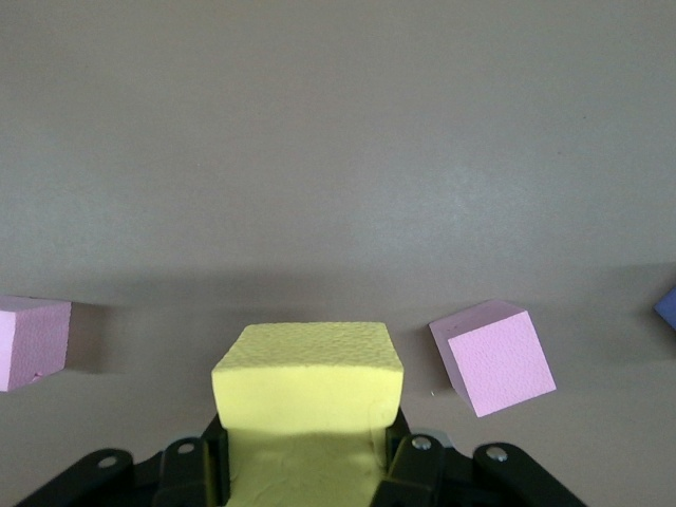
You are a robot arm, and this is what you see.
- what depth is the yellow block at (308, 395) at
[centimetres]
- around 12.2 cm
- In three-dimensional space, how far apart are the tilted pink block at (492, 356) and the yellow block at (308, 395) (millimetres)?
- around 203 mm
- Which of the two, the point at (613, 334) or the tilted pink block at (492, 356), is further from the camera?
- the point at (613, 334)
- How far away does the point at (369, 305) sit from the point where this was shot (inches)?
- around 13.7 in
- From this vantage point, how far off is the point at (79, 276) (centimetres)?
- around 35.4 cm
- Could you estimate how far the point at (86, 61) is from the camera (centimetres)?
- around 35.1 cm
